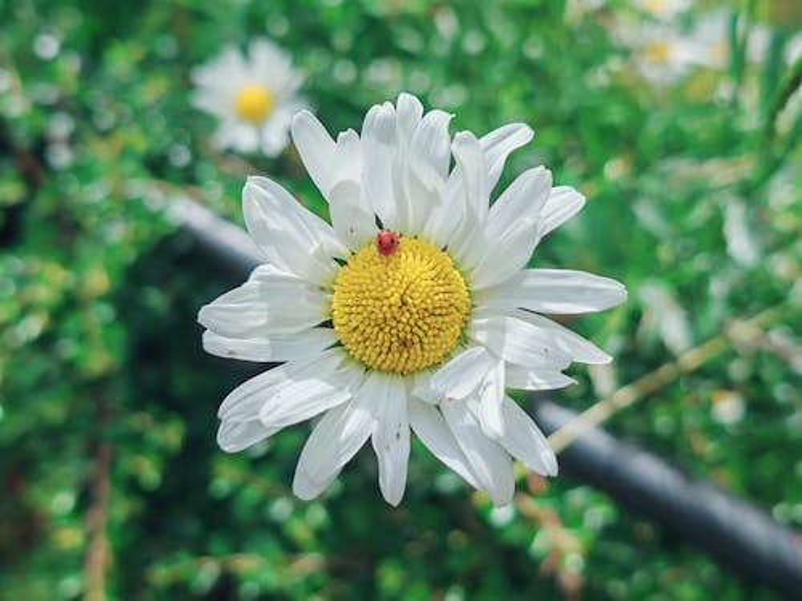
The pollen disc seen at (400, 306) is how far from the camera? (in millimeters)
Answer: 181
How much distance separates the camera from the white daisy petal seen at (554, 292)? (in millimeters)
Answer: 174
how far away is the daisy flower seen at (405, 303) from the camera in this shot
(in millimeters)
Answer: 182
Taking 90 mm as the threshold, is the spot at (509, 342) beyond it from the camera? (Y/N)
Answer: Y.
So how far away from us is the spot at (263, 223) in this picture? (in millimeters)
Answer: 174
How far do you reckon the spot at (509, 342) is from the pollen disc seen at (400, 306)? (in millimeters)
Answer: 17
i need the depth for the spot at (369, 282)
(in millimeters)
Answer: 185
